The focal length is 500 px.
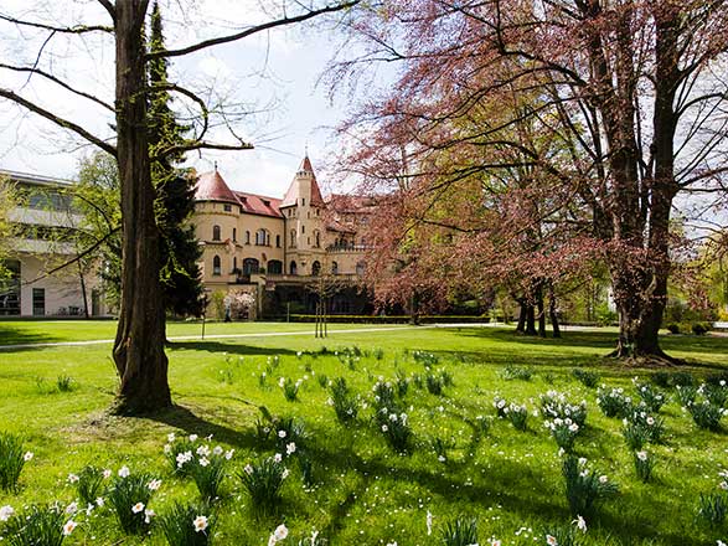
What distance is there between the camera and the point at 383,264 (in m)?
15.5

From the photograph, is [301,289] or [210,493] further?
[301,289]

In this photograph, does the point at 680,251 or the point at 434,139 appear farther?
the point at 434,139

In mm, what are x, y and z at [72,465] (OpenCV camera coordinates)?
(-2368, 1572, 4218)

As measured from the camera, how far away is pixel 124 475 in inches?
122

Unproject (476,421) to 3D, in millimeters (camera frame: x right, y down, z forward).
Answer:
(1208, 1580, 5292)

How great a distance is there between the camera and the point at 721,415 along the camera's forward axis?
501cm

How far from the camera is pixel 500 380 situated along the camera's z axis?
824cm

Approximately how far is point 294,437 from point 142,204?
344cm

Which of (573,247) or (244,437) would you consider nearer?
(244,437)

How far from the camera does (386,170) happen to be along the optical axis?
1262cm

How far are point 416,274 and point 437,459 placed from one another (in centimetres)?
1174

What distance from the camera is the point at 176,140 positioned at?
25.2 feet

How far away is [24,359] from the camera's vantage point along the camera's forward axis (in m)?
12.7

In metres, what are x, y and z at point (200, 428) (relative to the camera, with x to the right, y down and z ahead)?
(-1.73, 1.65, 5.42)

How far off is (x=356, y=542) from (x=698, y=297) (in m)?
9.02

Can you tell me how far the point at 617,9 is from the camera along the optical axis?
940 cm

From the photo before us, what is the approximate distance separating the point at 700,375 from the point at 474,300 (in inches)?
1304

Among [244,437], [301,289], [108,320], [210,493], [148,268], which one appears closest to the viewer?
[210,493]

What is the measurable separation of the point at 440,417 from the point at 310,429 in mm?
1475

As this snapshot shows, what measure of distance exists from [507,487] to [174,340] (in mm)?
17794

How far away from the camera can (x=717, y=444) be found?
15.2 ft

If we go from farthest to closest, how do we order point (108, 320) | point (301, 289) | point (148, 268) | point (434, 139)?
point (301, 289) > point (108, 320) > point (434, 139) > point (148, 268)
